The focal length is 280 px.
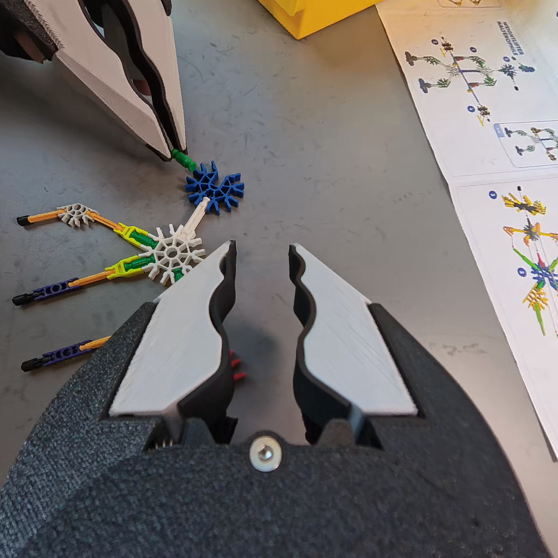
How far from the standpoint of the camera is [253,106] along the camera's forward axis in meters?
0.21

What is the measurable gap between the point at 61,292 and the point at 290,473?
15.9 cm

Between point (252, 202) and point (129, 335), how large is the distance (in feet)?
0.42

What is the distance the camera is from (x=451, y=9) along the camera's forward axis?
27.9 cm

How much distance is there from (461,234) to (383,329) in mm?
162

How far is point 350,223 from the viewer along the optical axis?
0.637 feet

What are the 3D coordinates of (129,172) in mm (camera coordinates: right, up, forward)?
(-100, 70, 178)

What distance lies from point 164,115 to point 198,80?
0.08 metres

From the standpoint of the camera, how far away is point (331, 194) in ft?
0.65

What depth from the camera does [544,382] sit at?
0.18m

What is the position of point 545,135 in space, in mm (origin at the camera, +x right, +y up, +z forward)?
(227, 123, 249)

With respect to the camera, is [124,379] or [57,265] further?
[57,265]

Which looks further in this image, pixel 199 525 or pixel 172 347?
pixel 172 347

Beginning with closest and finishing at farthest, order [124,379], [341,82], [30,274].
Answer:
[124,379] < [30,274] < [341,82]

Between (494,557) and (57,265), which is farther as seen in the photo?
(57,265)

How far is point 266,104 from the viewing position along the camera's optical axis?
0.693 feet

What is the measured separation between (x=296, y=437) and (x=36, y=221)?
0.643 feet

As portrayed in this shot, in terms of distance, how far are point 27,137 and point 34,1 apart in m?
0.10

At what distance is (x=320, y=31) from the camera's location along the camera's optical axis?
0.798 feet

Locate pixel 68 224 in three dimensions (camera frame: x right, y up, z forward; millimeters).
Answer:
(-129, 33, 162)

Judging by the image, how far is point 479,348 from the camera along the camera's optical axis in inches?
7.23

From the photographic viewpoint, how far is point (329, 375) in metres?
0.07

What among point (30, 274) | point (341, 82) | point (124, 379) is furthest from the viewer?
point (341, 82)
